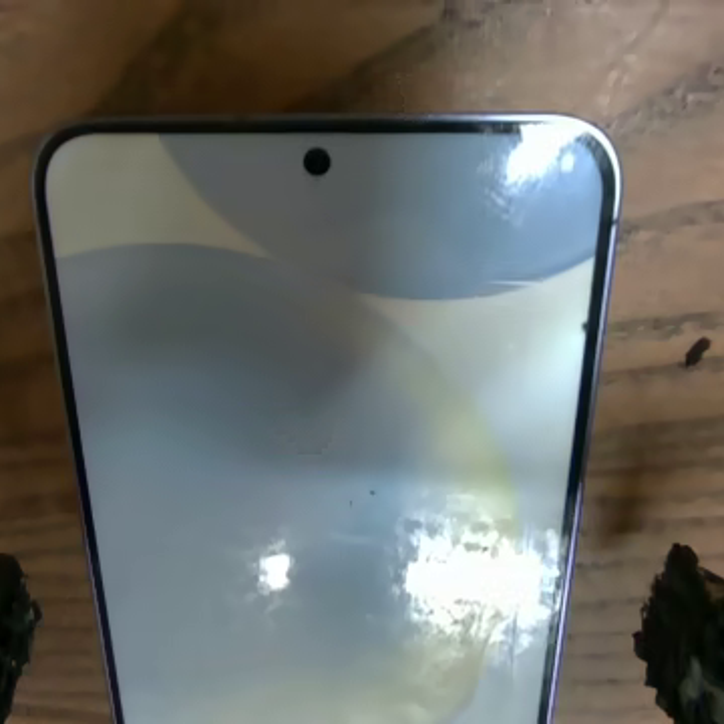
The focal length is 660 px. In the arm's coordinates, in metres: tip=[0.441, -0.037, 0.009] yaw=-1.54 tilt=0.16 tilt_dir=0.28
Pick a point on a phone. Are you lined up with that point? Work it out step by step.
Phone: at (332, 403)
Going straight down, the gripper lands at: (347, 571)
Offset right in the picture ≈ -0.002 m
Offset up in the picture ≈ 0.028 m
Picture right, in the arm's axes = (cos(yaw), sin(yaw)) = (cos(-1.54), sin(-1.54)) = (0.031, -1.000)
Picture up, in the arm's axes = (-sin(yaw), cos(yaw)) = (1.000, 0.031)
Move = offset right * picture right + offset up * picture up = -0.002 * (0.031, -1.000) + 0.028 * (1.000, 0.031) = (0.028, 0.003) m
Target = tip + move = (0.441, -0.037) + (0.028, 0.003) = (0.469, -0.034) m
Length of the move = sqrt(0.028^2 + 0.003^2) = 0.028 m
Lined up (within 0.02 m)? 0.028 >= 0.02, so no
